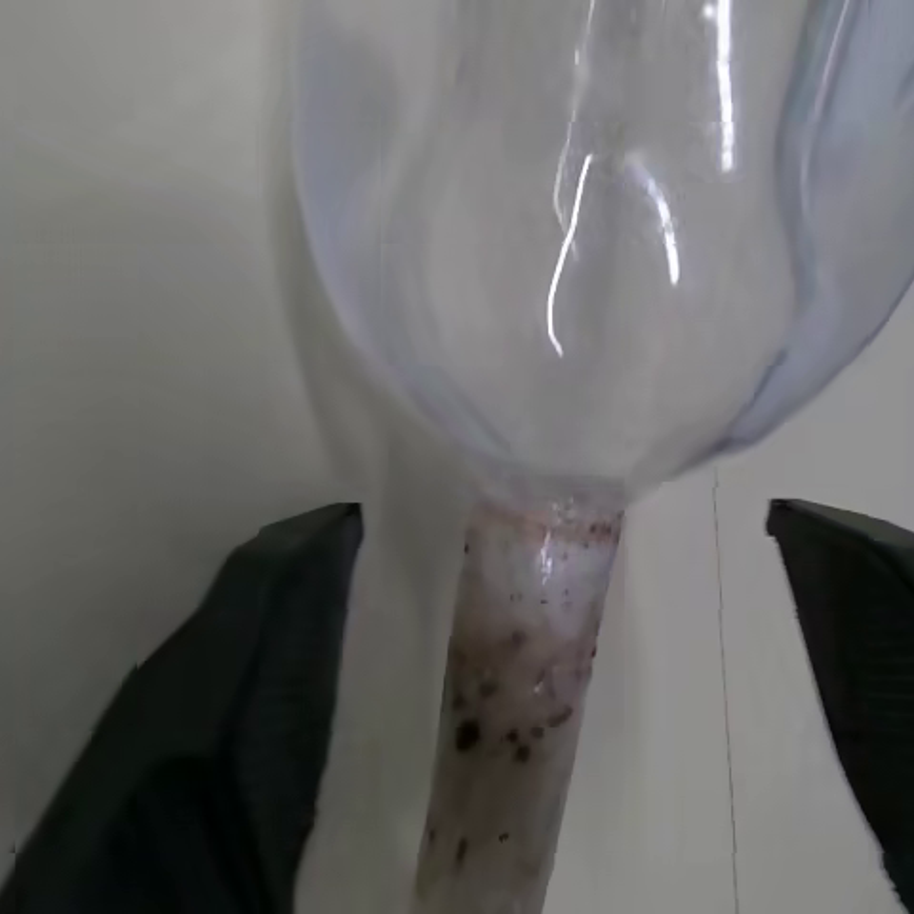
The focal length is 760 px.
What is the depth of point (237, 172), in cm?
9.2
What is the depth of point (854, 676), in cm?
8.1
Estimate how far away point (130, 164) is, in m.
0.08
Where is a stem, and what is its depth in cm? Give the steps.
Pixel: (522, 707)
Edges: (442, 696), (582, 717)
Apparent size = sqrt((582 - 442)**2 + (717 - 696)**2) = 142 px
Real size ~ 1.8 cm
Depth = focal length * real size / apparent size = 760 * 1.8 / 142 = 9.6 cm
